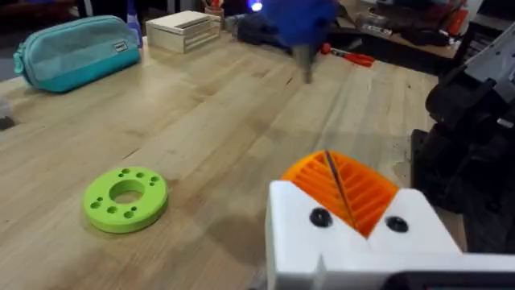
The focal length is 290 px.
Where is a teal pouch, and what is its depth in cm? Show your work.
Position in the image: (76, 51)
Opposite edges: (17, 73), (133, 34)
Apparent size = sqrt((133 - 17)^2 + (73 - 34)^2) = 122 px
True size ≈ 24.7 cm
Distance from the camera = focal length * true size / apparent size = 290 * 24.7 / 122 = 58.7 cm
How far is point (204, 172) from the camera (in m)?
0.41
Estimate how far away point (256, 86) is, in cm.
64.8
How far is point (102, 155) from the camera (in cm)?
40.9
